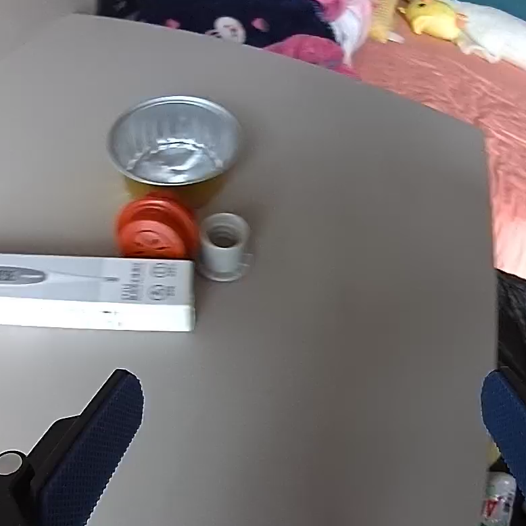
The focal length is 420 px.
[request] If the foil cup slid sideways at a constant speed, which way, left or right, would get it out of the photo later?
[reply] right
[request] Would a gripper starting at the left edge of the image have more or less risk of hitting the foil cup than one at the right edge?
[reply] more
